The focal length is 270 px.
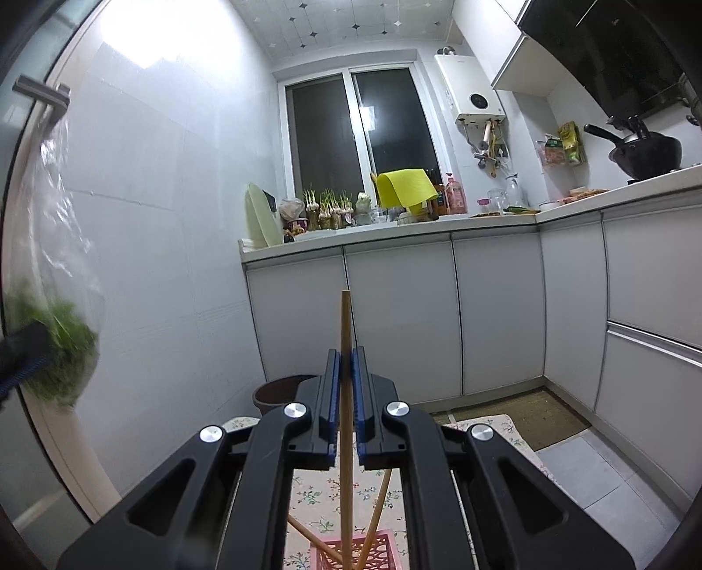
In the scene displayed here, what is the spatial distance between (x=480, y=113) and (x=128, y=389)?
6.412ft

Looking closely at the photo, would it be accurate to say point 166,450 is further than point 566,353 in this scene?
No

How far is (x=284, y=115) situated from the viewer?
1635 mm

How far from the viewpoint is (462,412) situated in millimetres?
973

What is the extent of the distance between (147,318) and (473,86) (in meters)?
1.949

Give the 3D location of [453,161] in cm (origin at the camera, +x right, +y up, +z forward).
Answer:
(67.4, 81.4, 146.9)

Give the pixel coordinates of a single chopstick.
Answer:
(345, 325)

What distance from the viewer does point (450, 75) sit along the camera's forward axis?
1.196m

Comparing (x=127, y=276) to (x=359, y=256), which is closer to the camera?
(x=127, y=276)

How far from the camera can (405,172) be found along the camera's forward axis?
121.6 centimetres

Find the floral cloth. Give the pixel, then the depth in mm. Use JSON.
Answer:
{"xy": [316, 491], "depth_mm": 341}

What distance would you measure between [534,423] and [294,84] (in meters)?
2.531

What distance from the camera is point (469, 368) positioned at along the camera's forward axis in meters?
0.967

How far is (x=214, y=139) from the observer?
83.7 centimetres

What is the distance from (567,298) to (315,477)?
3.192ft

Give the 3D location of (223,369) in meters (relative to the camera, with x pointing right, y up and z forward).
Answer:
(-0.398, -0.255, 0.784)

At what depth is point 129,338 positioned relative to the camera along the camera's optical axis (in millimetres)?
436

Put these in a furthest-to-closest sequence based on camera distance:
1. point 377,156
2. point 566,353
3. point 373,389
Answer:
point 377,156
point 566,353
point 373,389

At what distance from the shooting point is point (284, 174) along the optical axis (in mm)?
1657

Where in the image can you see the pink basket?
(382, 553)
